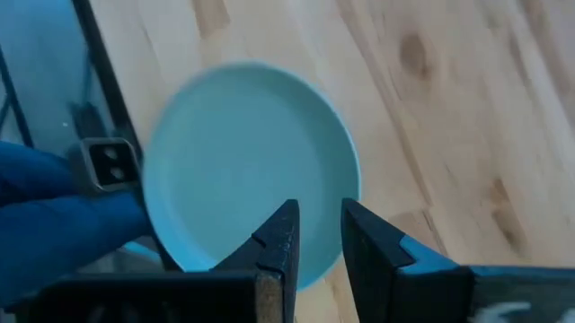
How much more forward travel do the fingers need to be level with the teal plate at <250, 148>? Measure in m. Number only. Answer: 0.136
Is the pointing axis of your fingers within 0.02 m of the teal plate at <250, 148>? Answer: nope
